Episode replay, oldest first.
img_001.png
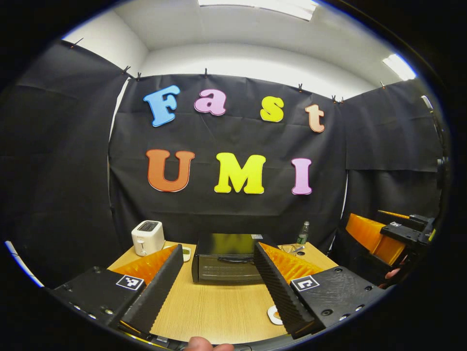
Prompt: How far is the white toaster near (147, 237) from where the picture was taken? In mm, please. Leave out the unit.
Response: 564

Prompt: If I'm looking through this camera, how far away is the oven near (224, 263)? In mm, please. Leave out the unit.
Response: 451

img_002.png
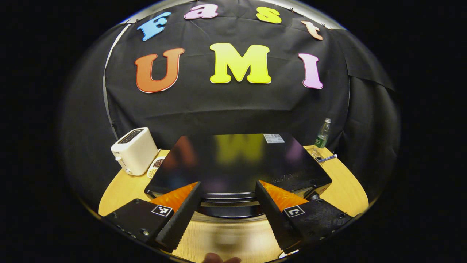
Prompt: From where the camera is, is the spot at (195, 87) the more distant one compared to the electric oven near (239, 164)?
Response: yes

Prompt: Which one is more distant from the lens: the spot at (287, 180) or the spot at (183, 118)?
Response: spot at (183, 118)

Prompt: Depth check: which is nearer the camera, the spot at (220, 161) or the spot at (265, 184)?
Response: spot at (265, 184)

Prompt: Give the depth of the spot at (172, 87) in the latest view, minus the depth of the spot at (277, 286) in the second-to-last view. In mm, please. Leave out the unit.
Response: 422

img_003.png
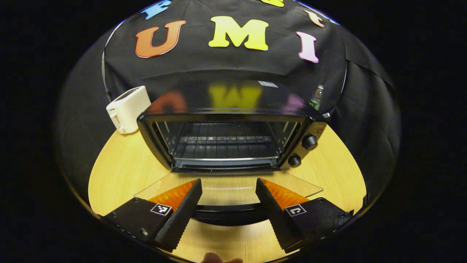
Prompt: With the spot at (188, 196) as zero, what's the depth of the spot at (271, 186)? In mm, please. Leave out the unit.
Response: 22

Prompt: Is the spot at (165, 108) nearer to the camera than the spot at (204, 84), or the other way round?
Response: spot at (165, 108)

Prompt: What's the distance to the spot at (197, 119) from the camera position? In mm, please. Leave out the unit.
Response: 137

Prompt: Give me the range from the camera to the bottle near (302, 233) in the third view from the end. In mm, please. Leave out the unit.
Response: 753

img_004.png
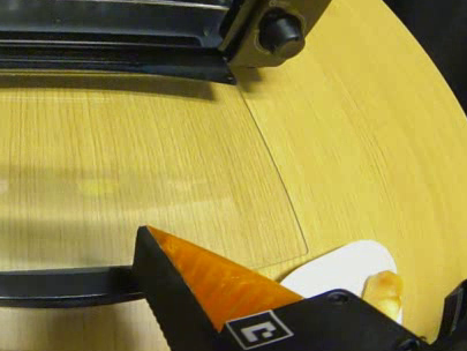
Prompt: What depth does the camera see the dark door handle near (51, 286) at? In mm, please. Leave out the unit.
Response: 143

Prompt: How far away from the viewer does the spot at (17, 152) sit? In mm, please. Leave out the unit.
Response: 185

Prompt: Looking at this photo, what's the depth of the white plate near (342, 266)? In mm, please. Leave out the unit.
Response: 244

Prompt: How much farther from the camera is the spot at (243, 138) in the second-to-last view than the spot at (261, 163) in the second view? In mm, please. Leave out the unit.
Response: 116

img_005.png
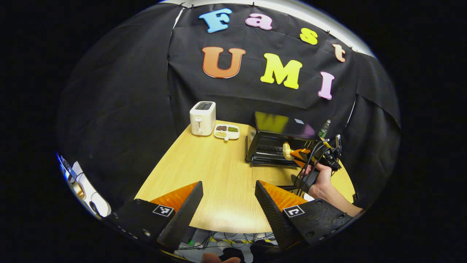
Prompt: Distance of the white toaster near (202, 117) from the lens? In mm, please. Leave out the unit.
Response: 563

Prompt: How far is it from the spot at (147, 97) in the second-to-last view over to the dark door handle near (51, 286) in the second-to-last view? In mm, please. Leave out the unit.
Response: 157

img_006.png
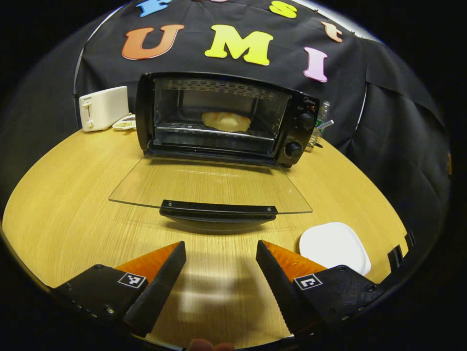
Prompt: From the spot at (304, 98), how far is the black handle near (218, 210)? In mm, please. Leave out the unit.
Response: 257

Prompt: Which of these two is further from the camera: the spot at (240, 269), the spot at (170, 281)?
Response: spot at (240, 269)

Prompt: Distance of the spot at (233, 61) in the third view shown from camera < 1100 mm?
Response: yes

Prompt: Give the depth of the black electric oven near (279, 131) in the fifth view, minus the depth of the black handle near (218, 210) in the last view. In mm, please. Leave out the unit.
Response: 250

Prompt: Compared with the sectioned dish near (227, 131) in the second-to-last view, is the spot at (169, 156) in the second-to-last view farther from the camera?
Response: no

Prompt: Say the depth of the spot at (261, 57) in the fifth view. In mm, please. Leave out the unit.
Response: 641

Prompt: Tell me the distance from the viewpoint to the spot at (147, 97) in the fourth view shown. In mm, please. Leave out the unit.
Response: 243

